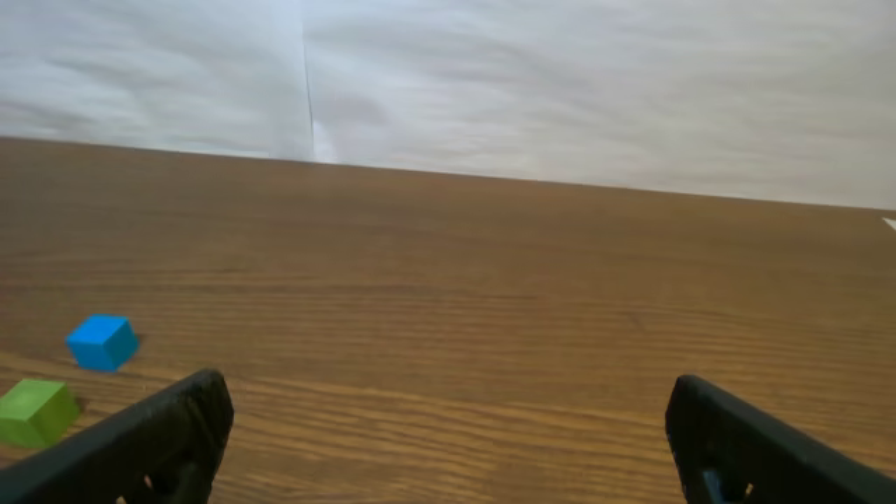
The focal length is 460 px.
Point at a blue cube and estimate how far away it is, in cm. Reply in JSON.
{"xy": [102, 343], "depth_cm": 30.4}
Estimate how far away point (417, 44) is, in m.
0.55
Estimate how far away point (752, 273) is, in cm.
46.0
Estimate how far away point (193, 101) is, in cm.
61.8
